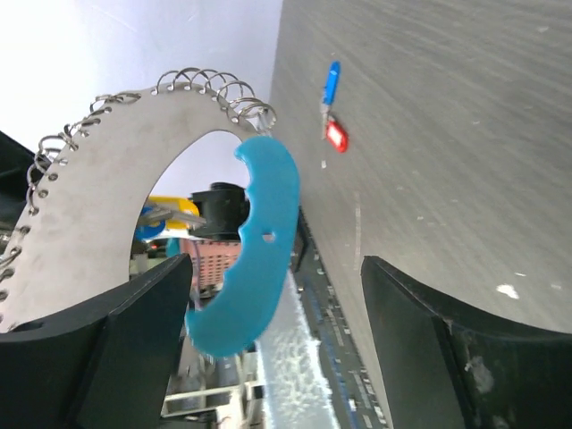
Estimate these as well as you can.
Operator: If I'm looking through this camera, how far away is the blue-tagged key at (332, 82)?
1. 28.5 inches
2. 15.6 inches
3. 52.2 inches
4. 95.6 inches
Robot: 2
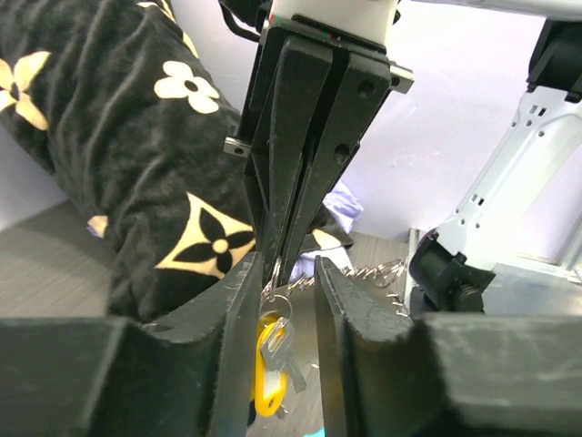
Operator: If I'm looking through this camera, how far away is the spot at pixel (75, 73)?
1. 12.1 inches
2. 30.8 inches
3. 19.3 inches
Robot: 3
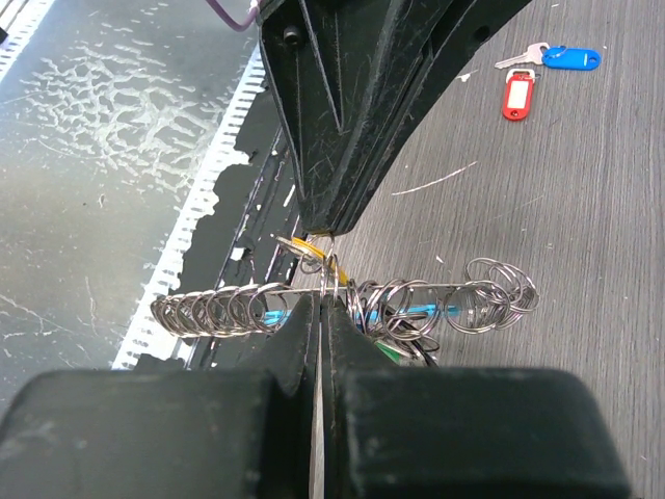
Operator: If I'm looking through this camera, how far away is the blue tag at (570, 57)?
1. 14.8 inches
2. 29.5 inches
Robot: 1
